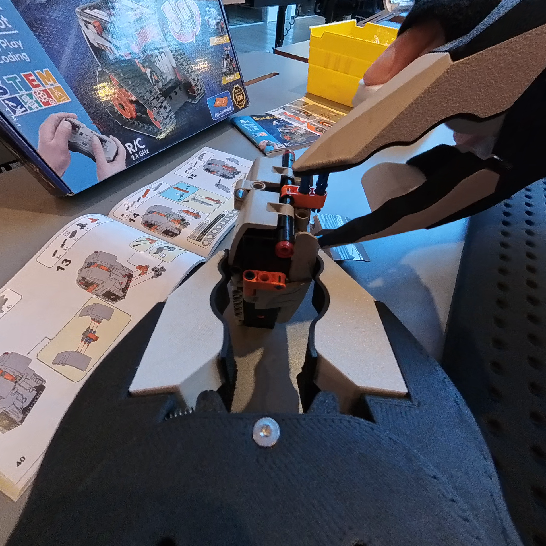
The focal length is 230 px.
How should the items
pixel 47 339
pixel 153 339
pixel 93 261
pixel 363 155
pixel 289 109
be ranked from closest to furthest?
pixel 153 339 < pixel 363 155 < pixel 47 339 < pixel 93 261 < pixel 289 109

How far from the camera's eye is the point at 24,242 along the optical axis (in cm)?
21.8

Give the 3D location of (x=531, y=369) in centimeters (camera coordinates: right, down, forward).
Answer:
(18.7, 7.0, 16.6)

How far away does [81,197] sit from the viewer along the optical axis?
26.2cm

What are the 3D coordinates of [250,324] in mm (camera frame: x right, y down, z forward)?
(-18, 41, 183)

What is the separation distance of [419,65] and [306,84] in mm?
606

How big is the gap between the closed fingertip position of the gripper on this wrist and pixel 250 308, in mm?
42

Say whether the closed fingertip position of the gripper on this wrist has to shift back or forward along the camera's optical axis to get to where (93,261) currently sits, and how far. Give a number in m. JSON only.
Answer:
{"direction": "forward", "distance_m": 0.043}

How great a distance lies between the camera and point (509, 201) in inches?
11.51

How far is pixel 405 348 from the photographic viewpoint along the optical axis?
73mm

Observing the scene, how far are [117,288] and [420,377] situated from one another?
20.9cm

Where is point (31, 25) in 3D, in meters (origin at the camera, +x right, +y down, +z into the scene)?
(-0.198, -0.203, 0.188)

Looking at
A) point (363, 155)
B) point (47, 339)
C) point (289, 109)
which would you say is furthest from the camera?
point (289, 109)

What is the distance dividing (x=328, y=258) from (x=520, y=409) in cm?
16.7

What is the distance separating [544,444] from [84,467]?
9.15 inches

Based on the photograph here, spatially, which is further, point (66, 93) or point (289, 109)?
point (289, 109)

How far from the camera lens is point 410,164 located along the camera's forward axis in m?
0.153

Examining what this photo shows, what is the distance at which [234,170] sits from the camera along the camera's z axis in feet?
1.032

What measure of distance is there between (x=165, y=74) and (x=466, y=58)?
322 mm

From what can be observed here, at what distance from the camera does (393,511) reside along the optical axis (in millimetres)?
40

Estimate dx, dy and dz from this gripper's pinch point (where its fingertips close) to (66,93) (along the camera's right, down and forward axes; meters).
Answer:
(-0.190, -0.151, 0.059)

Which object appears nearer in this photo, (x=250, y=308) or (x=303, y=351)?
(x=250, y=308)

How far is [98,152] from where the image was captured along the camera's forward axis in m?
0.239

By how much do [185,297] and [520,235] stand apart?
35.2 cm

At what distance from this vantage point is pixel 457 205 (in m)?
0.135

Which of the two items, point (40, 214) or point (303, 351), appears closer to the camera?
point (303, 351)

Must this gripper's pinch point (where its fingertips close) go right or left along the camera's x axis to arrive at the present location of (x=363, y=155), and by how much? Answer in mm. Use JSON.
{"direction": "right", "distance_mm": 39}
